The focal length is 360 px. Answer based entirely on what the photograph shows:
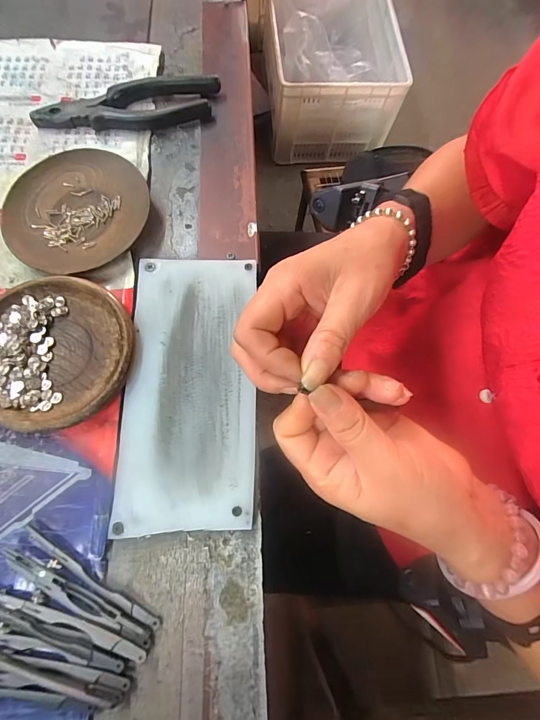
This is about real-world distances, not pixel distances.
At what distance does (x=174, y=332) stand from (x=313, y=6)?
1.214m

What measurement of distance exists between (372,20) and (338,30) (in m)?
0.106

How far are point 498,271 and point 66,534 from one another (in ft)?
1.100

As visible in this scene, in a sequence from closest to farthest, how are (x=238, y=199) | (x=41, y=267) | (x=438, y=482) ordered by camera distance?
(x=438, y=482) < (x=41, y=267) < (x=238, y=199)

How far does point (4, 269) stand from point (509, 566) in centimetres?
40.2

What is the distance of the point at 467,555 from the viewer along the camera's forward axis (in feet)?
0.664

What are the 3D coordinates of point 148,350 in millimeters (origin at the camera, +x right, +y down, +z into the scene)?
(-91, -8, 266)

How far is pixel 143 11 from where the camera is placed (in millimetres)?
373

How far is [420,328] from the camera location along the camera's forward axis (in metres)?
0.371

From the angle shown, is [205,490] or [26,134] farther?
[26,134]

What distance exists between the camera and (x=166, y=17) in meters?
0.376

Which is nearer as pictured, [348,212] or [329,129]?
[348,212]

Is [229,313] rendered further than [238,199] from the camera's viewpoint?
No

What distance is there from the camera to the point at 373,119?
98.6cm

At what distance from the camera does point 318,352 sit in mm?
197

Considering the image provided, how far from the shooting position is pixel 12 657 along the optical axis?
0.720ft

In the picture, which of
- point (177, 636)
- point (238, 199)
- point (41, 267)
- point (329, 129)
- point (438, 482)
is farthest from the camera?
point (329, 129)

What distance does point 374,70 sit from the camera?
3.130ft

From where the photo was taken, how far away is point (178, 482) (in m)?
0.245

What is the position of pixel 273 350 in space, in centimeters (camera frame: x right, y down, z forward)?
(0.2, -0.6, 19.7)

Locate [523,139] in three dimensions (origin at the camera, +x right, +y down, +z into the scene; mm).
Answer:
(179, -157, 251)

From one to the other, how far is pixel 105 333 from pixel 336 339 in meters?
0.174

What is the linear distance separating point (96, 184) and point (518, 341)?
0.347m
